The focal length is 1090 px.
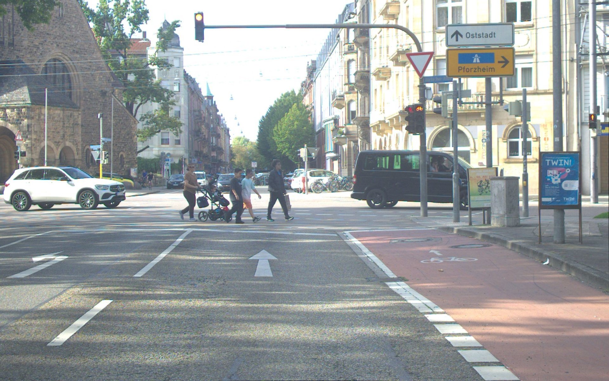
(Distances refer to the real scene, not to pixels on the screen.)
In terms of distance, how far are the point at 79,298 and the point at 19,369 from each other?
4.20 m

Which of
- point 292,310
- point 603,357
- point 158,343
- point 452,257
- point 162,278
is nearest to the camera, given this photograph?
point 603,357

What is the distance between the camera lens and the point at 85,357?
857 centimetres

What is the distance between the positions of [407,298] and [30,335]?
4558mm

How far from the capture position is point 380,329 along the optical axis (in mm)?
9927

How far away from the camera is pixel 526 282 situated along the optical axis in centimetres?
1393

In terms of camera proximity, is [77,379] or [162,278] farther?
[162,278]

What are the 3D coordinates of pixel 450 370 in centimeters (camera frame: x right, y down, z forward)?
(110, 135, 806)

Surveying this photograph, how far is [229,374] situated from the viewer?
311 inches

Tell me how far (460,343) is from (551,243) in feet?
30.1

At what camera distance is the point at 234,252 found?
62.3 feet

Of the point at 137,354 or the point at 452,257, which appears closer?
the point at 137,354

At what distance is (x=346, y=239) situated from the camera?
22458 millimetres

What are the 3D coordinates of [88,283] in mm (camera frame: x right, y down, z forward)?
(-2764, 1233, 14000)

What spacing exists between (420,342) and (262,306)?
8.85 feet

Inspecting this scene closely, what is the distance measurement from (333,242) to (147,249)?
4.03 m

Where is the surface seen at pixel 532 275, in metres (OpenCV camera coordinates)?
(3.11, 1.20, 14.71)

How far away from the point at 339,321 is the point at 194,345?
6.29 feet

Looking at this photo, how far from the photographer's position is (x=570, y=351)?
8700 millimetres

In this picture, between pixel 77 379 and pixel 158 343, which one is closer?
pixel 77 379

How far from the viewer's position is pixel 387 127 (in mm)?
74917

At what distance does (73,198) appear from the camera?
40.2 metres

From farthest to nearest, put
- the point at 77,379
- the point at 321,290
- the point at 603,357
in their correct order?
the point at 321,290 → the point at 603,357 → the point at 77,379
